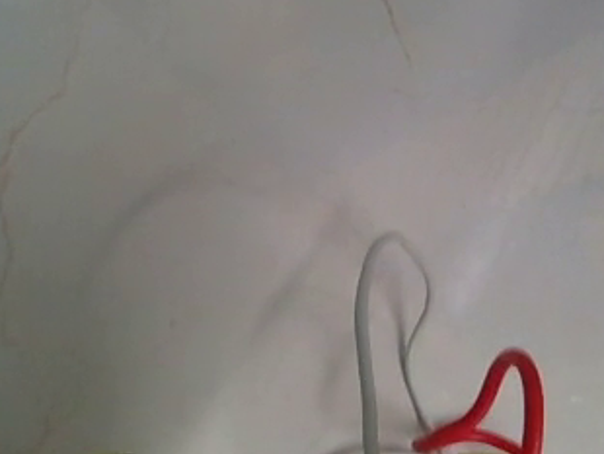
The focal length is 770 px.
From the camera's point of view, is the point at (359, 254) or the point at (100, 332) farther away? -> point at (359, 254)
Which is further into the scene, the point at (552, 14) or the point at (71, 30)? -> point at (552, 14)
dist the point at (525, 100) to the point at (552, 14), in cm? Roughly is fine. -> 3
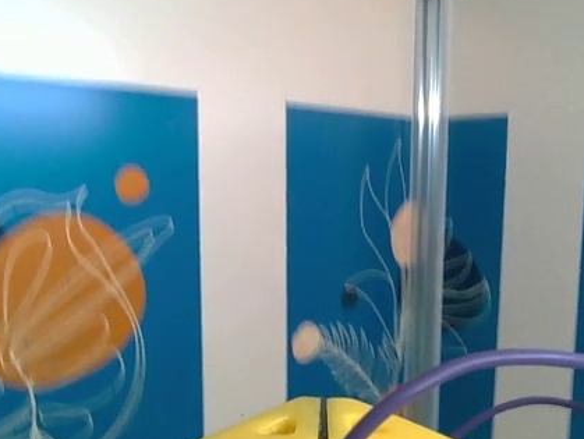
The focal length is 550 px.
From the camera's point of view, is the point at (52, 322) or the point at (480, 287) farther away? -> point at (480, 287)
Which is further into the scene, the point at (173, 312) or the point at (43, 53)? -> point at (173, 312)
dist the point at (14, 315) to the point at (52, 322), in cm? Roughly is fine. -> 3
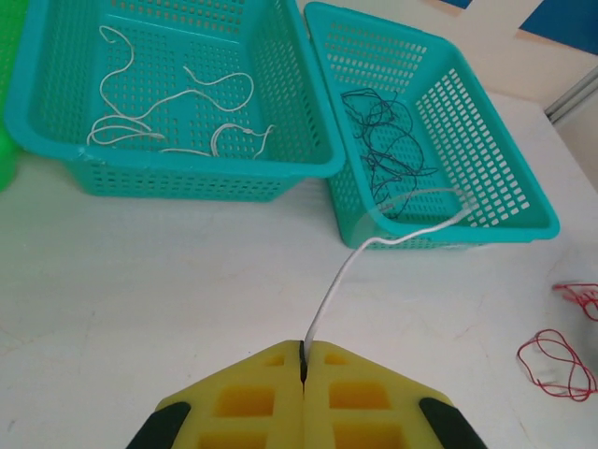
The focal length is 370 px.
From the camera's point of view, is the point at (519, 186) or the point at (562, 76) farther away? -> point at (562, 76)
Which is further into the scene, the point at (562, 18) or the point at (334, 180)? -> point at (562, 18)
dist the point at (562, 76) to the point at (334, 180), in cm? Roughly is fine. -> 68
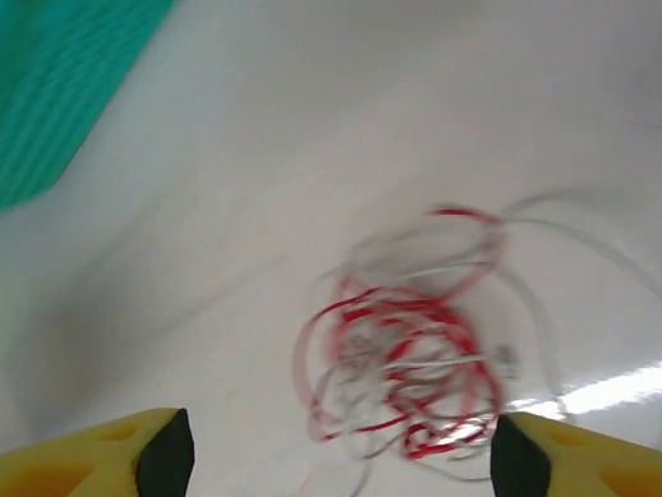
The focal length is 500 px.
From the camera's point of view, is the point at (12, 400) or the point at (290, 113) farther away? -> point at (12, 400)
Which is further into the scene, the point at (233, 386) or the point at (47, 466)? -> point at (233, 386)
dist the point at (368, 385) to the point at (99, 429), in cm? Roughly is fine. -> 17
